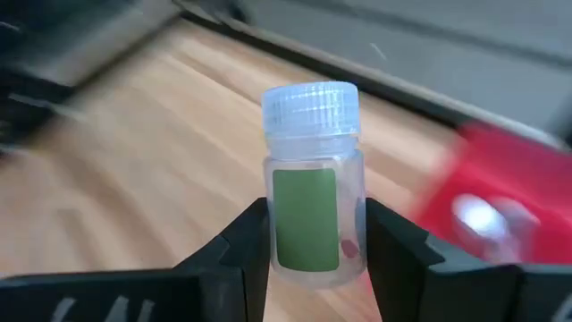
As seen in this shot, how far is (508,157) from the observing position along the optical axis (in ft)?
1.004

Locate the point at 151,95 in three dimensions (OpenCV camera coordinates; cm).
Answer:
(-26.4, -12.2, 53.9)

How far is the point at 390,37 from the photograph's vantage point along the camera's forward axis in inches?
19.45

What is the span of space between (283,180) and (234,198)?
28.8 cm

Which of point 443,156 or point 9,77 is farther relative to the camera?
point 9,77

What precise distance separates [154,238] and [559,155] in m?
0.458

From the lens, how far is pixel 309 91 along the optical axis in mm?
86

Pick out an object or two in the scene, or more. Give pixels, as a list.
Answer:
- clear medicine bottle (311, 186)

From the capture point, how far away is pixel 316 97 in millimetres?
86

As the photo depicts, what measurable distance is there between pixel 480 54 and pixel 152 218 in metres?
0.518

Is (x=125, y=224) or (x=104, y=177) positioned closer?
(x=125, y=224)

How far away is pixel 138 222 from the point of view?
1.243 feet

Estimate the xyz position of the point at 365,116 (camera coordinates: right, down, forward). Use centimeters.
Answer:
(9.9, -6.0, 39.4)

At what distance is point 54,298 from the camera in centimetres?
3.5

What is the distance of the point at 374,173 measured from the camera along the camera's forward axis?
0.341 m

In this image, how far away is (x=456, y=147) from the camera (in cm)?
33.5

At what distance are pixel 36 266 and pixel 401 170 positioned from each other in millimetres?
482

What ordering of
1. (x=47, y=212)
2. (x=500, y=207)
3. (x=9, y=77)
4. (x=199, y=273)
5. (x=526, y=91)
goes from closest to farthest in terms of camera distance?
(x=199, y=273) < (x=500, y=207) < (x=526, y=91) < (x=47, y=212) < (x=9, y=77)
